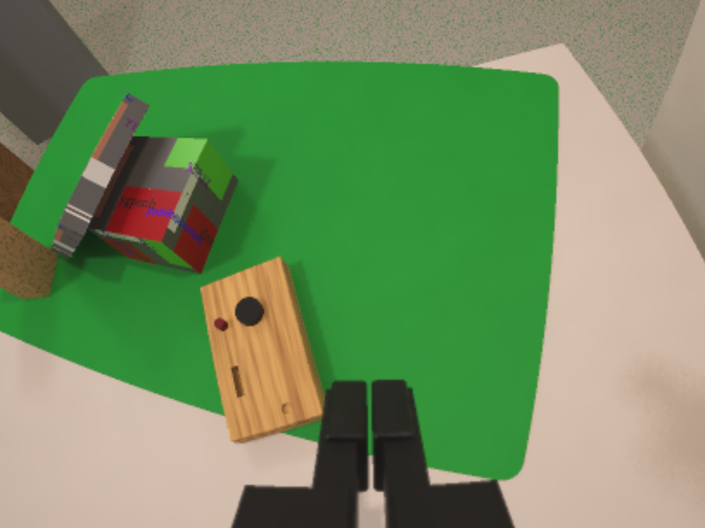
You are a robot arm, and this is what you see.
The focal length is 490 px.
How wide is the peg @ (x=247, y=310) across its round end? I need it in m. 0.02
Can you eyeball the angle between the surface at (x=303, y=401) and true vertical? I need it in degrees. 90
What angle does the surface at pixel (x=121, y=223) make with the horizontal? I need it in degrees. 1
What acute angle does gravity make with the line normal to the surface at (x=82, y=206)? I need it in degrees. 52
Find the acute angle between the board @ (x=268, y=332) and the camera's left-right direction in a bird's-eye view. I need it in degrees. 73
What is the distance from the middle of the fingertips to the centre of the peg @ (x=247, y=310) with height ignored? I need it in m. 0.14
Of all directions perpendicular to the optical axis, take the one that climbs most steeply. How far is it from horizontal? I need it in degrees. 26
